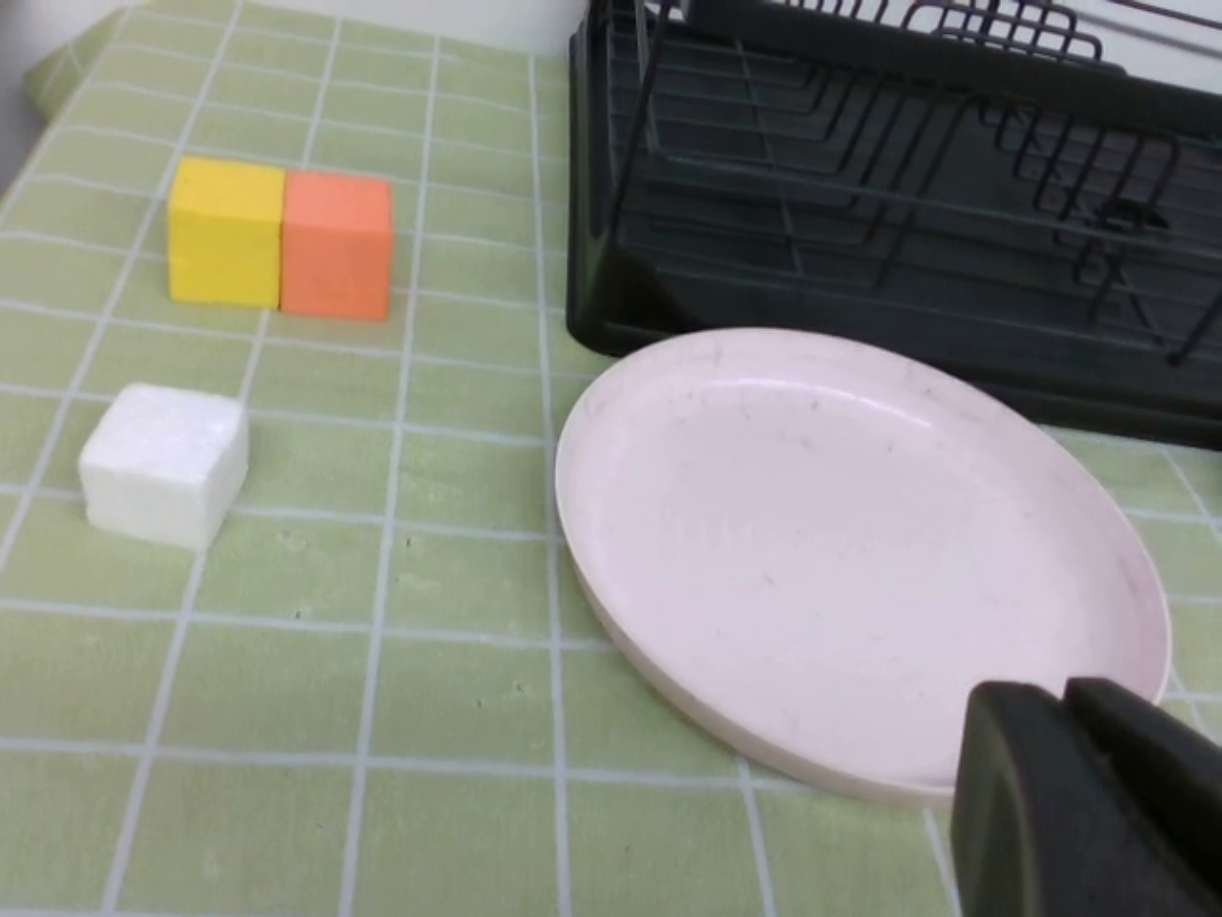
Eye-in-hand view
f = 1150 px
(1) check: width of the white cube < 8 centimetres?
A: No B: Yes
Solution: B
